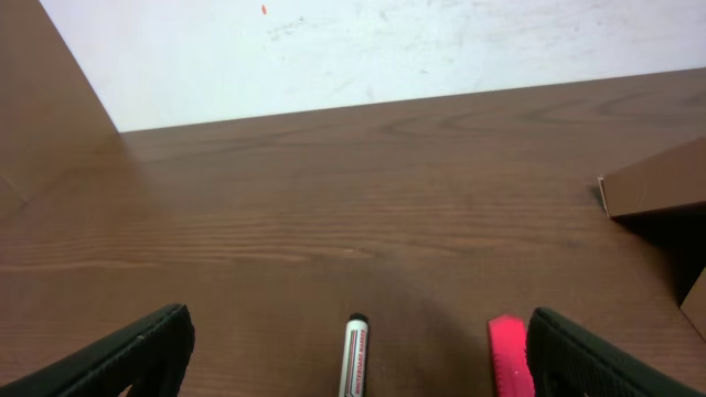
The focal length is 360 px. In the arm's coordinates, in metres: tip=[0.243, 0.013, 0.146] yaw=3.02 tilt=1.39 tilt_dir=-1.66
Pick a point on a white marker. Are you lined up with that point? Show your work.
White marker: pixel (349, 376)
Going straight down, the gripper lands: below the picture
Offset right in the picture ≈ -0.025 m
Offset up in the picture ≈ 0.059 m
Picture right, in the arm's axes = (cos(yaw), sin(yaw)) = (cos(3.02), sin(3.02)) = (-0.993, 0.121)
Picture up, in the arm's axes = (-sin(yaw), cos(yaw)) = (-0.121, -0.993)
Move = offset right × picture right + offset up × picture up = -0.025 × (-0.993, 0.121) + 0.059 × (-0.121, -0.993) = (0.018, -0.062) m
Target = tip + move = (0.243, 0.013) + (0.018, -0.062) = (0.261, -0.049) m
Distance to move = √(0.018² + (-0.062)²) = 0.065 m
Lined up (within 0.02 m)? 0.065 ≥ 0.02, so no
